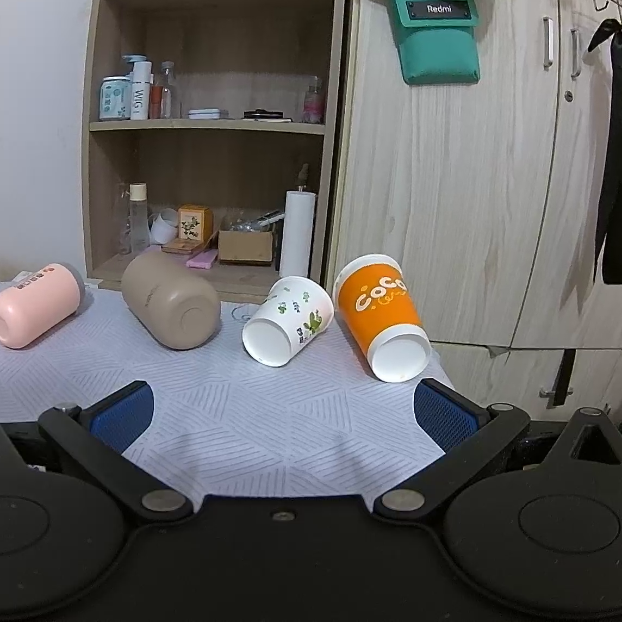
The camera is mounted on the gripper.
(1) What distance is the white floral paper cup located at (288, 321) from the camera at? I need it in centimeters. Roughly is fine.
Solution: Roughly 37 cm
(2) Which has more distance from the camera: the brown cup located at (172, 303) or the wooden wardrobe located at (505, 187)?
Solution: The wooden wardrobe
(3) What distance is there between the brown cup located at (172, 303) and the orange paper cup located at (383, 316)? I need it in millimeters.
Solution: Roughly 199 mm
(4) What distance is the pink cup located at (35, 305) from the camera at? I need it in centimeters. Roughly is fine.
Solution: Roughly 36 cm
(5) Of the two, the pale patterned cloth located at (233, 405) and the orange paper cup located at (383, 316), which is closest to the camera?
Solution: The pale patterned cloth
